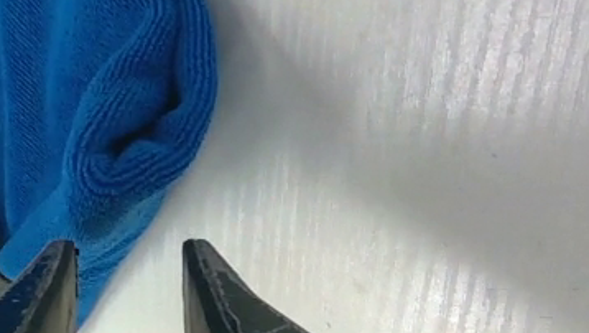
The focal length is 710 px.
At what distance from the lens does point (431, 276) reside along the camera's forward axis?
0.530ft

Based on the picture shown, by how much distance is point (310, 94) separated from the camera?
0.170 m

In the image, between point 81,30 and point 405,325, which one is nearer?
point 405,325

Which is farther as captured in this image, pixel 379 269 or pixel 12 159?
pixel 12 159

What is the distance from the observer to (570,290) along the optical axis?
146 millimetres

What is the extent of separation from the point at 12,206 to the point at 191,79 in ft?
0.318

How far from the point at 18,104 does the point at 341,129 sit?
0.364 feet

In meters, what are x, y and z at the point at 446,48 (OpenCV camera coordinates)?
(0.028, -0.023, 0.149)

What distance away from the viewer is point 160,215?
8.22 inches

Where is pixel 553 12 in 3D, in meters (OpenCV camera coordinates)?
(0.044, -0.027, 0.137)

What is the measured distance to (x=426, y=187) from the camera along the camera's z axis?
15.8 centimetres

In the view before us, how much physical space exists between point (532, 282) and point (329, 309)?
0.049m

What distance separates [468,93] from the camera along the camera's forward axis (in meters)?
0.149

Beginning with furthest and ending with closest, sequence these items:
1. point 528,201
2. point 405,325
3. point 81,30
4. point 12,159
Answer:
point 12,159, point 81,30, point 405,325, point 528,201

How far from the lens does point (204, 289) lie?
0.368ft

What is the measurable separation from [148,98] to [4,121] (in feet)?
0.277

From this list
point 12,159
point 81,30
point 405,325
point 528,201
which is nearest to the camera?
point 528,201

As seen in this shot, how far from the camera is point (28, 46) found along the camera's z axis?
20.9 centimetres

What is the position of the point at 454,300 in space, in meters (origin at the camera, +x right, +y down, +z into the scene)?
(0.032, 0.028, 0.160)

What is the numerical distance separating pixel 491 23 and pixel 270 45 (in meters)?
0.051

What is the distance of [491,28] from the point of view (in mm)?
144

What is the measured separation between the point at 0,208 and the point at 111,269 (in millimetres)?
56

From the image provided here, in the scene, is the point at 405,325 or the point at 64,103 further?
the point at 64,103
